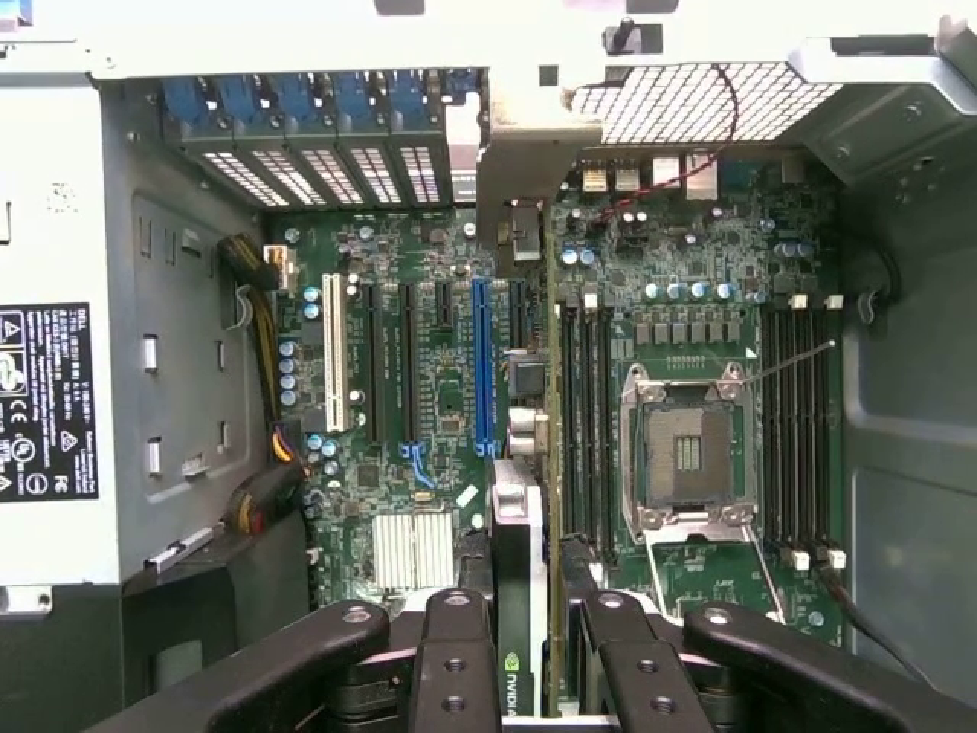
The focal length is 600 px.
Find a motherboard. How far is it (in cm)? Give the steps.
Position in the image: (419, 367)
Edge pixels: (283, 413), (838, 402)
Apparent span = √((838 − 283)² + (413 − 402)²) = 555 px
True span ≈ 31.7 cm
Depth = focal length × true span / apparent span = 600 × 31.7 / 555 = 34.3 cm
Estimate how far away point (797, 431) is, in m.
0.34
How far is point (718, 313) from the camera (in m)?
0.34
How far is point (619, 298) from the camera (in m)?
0.34
